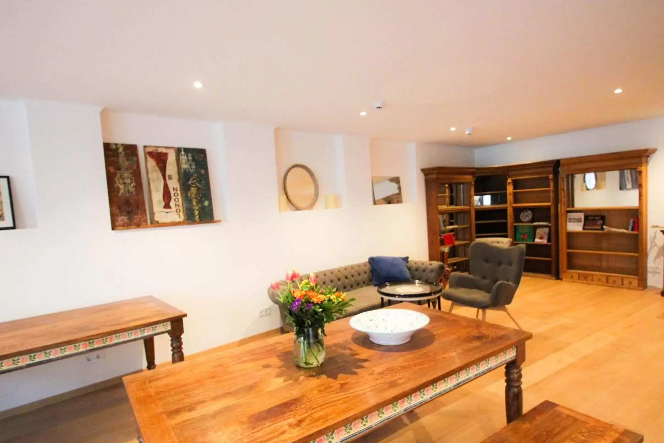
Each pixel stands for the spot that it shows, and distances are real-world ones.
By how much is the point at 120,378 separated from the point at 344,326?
8.35 feet

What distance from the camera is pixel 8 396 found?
2.92 meters

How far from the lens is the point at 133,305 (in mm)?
3126

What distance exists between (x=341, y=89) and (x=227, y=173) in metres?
1.63

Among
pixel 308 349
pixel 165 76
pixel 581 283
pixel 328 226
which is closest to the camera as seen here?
pixel 308 349

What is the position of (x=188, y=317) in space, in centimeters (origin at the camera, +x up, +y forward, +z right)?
(-100, 385, -149)

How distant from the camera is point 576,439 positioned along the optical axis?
62.2 inches

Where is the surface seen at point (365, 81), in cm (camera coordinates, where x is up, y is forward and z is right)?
(112, 313, 26)

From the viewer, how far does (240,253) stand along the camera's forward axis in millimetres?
4258

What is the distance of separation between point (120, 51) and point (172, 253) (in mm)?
2056

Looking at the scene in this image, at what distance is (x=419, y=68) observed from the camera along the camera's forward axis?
9.54 feet

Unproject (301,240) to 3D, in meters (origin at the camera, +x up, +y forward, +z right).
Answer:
(-0.26, 4.79, -0.39)

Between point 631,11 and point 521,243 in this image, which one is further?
point 521,243

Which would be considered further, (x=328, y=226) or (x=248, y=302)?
(x=328, y=226)

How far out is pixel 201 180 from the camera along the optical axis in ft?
13.4

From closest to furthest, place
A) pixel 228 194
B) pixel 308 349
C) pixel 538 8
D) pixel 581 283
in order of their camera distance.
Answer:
pixel 308 349 < pixel 538 8 < pixel 228 194 < pixel 581 283

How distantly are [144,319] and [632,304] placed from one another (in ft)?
19.0

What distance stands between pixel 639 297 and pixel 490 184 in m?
3.12

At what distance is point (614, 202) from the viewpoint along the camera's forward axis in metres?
6.07

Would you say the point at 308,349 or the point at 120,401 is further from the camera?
the point at 120,401

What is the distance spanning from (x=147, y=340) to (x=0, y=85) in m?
2.15

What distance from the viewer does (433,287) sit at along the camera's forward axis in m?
4.19

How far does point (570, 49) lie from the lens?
2744 millimetres
